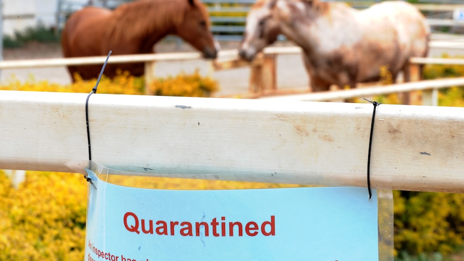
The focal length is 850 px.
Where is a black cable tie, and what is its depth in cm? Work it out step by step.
Pixel: (86, 105)
Edge pixels: (88, 181), (110, 50)
Span in pixels = sqrt((110 - 88)^2 + (181 - 50)^2) = 133 px
Real span ≈ 12.9 cm
Distance from the camera = focal length * real span / span in pixels = 850 * 12.9 / 133 = 82.4 cm
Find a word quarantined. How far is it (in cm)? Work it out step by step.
Pixel: (199, 227)
Edge pixels: (124, 225), (274, 229)
Span in pixels = sqrt((274 - 124)^2 + (229 - 225)^2) = 150 px
Real span ≈ 14.3 cm
Distance from the camera = focal length * real span / span in pixels = 850 * 14.3 / 150 = 81.0 cm
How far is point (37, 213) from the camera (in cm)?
120.5
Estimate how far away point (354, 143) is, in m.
0.813
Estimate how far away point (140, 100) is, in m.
0.822
